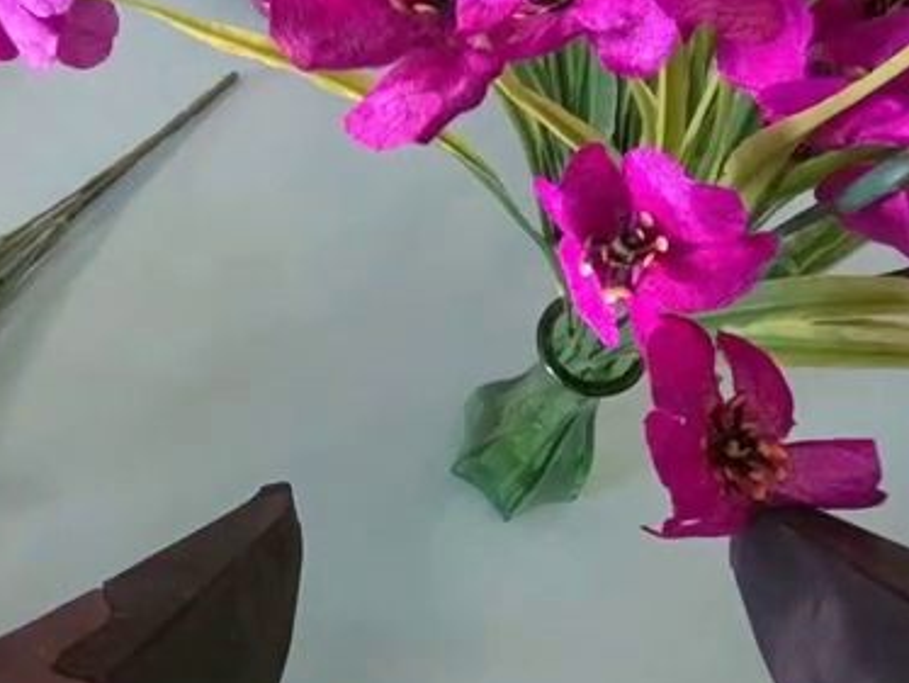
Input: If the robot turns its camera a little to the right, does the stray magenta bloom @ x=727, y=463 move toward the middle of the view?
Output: yes
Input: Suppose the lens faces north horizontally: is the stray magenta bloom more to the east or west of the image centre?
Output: east
